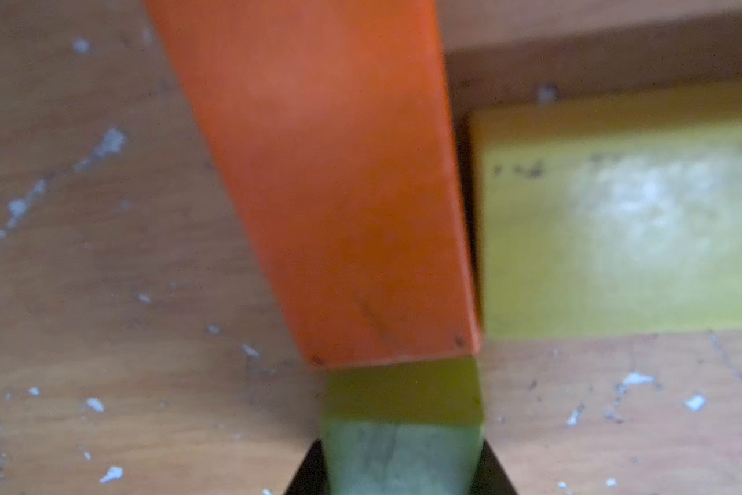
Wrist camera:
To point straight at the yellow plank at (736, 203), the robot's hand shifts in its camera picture up.
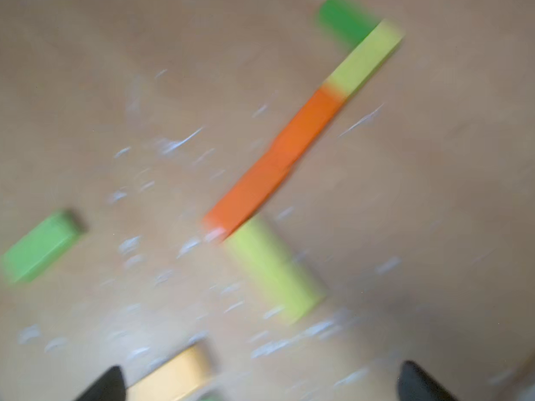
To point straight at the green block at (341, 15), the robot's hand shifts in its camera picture up.
